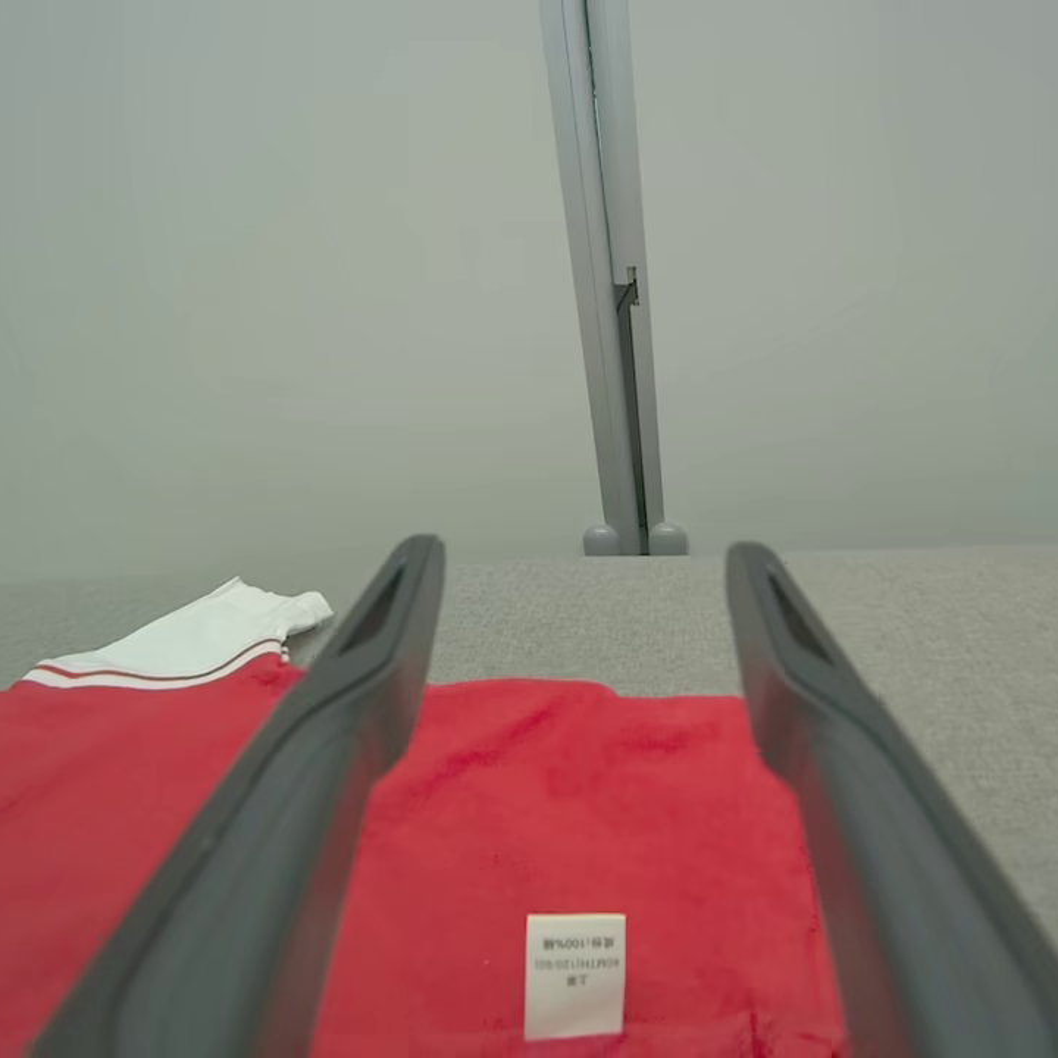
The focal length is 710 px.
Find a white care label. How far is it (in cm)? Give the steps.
Pixel: (573, 942)
Endpoints: (525, 977), (623, 977)
Span in pixels = 623 - 525 = 98 px
True span ≈ 2.5 cm
Distance = focal length × true span / span in pixels = 710 × 2.5 / 98 = 18.1 cm
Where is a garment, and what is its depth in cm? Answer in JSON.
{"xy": [573, 798], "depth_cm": 26.3}
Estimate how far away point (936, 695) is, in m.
0.299
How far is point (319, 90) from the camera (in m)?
0.610
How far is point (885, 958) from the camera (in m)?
0.059
